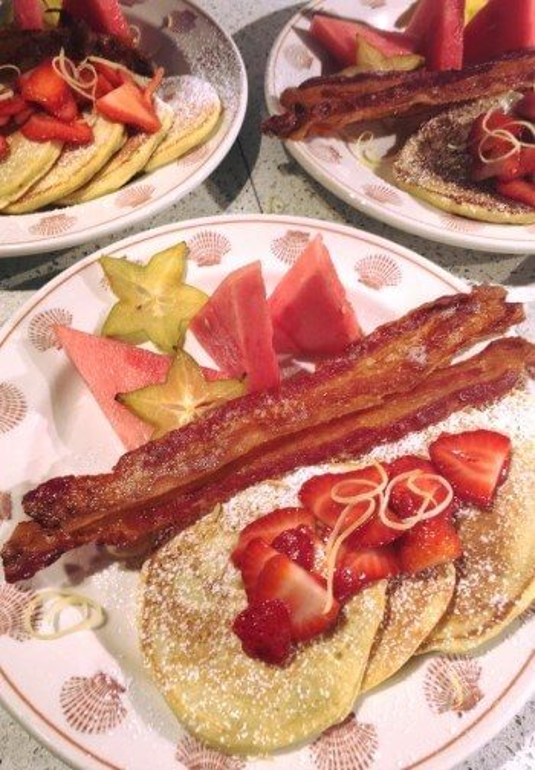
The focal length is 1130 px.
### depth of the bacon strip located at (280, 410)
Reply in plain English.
The depth of the bacon strip located at (280, 410) is 49.9 cm.

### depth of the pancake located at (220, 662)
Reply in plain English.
The depth of the pancake located at (220, 662) is 44.1 cm.

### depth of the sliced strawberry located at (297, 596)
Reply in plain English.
The depth of the sliced strawberry located at (297, 596) is 43.5 cm.

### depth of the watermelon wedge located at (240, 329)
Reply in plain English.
The depth of the watermelon wedge located at (240, 329) is 52.8 cm.

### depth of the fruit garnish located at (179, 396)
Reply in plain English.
The depth of the fruit garnish located at (179, 396) is 51.2 cm.

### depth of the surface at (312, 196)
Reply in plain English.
The depth of the surface at (312, 196) is 65.8 cm.

